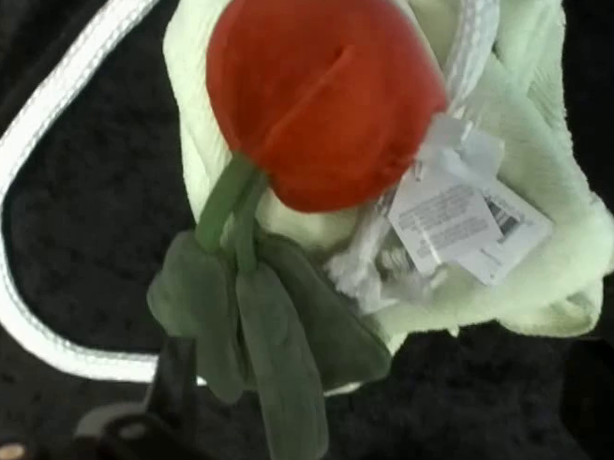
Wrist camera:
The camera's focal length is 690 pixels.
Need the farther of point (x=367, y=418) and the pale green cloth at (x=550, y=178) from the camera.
Of the pair point (x=367, y=418) and the pale green cloth at (x=550, y=178), the one farther out is point (x=367, y=418).
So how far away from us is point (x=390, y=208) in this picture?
The distance between the lens and point (x=390, y=208) is 24.5 cm.
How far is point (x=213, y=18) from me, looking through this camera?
Relative to the camera, point (x=213, y=18) sits at a depth of 25.7 cm.
